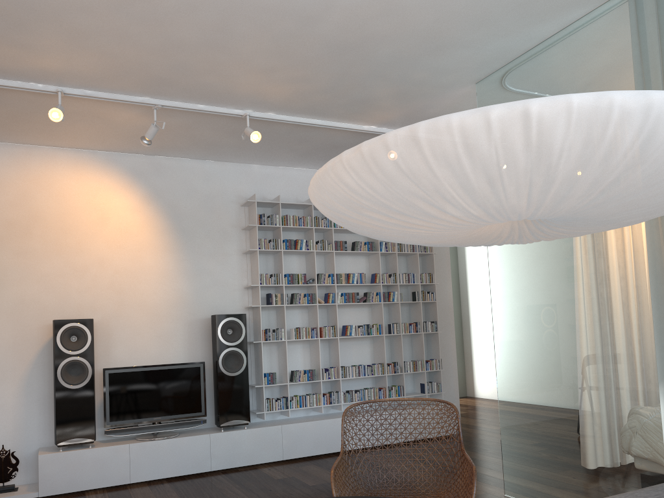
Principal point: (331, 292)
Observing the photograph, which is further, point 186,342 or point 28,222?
point 186,342

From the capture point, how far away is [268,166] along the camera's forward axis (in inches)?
222

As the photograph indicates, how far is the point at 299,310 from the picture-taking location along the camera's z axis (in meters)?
5.64

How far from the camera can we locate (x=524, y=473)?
11.8 ft

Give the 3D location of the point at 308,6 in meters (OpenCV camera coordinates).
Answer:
(-0.12, -1.46, 2.93)

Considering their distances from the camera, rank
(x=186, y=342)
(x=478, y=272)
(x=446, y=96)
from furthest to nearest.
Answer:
(x=478, y=272), (x=186, y=342), (x=446, y=96)

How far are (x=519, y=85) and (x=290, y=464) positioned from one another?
11.4 feet

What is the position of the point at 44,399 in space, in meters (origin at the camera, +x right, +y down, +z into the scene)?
(-2.31, 0.86, 4.61)

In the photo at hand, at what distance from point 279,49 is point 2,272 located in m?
2.90

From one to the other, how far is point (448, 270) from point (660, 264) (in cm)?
371

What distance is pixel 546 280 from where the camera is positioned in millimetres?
3418

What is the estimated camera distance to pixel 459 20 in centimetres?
314

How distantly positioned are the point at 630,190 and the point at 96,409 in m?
4.42

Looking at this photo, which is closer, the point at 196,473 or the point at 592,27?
the point at 592,27

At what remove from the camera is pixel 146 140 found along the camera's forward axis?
4040 mm

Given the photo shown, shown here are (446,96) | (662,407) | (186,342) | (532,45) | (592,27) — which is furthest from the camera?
(186,342)

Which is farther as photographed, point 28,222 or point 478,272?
point 478,272

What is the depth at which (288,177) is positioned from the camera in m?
5.71

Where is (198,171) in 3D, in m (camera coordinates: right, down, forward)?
(-1.24, -1.12, 5.32)

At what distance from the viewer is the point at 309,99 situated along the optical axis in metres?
4.09

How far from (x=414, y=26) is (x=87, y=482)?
3.92 meters

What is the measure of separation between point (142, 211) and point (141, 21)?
230 centimetres

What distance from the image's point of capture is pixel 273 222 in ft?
17.7
